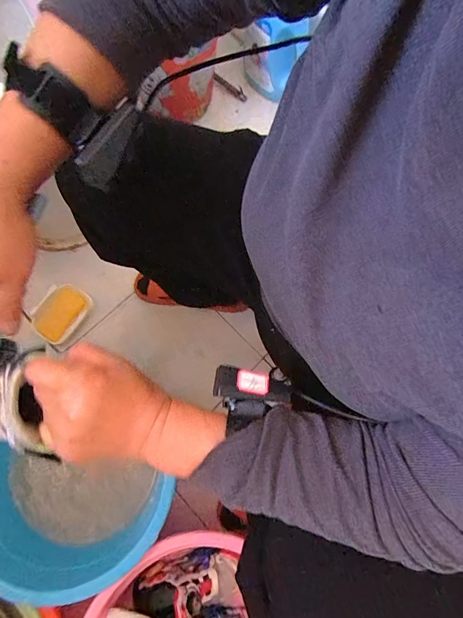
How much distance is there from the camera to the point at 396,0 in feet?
0.48

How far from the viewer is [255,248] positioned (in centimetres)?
29.5

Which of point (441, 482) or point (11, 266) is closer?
point (441, 482)

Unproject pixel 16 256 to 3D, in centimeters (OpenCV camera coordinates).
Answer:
(-16.6, -4.0, 26.6)

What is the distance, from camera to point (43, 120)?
0.824ft

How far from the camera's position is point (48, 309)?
71.9 cm

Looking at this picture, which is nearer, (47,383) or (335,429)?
(47,383)

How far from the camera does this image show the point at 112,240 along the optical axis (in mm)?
440

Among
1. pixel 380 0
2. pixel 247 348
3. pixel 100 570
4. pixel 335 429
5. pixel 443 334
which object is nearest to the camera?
pixel 380 0

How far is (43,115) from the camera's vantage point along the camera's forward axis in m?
0.25

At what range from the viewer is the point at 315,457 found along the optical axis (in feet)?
0.91

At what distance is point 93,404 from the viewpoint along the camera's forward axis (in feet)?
0.88

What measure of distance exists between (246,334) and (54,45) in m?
0.60

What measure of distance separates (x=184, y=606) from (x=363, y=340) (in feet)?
1.79

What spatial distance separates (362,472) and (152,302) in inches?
22.42

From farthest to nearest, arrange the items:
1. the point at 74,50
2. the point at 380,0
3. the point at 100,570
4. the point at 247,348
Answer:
the point at 247,348
the point at 100,570
the point at 74,50
the point at 380,0

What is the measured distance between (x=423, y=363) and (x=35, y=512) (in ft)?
2.21

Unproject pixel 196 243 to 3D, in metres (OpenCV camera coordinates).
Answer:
(-0.050, -0.093, 0.495)

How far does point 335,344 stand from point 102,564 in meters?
0.51

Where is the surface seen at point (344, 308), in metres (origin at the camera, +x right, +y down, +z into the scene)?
(0.074, -0.001, 0.238)

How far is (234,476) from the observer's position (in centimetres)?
27.7

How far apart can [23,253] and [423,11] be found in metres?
0.28

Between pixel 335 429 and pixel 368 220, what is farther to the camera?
pixel 335 429
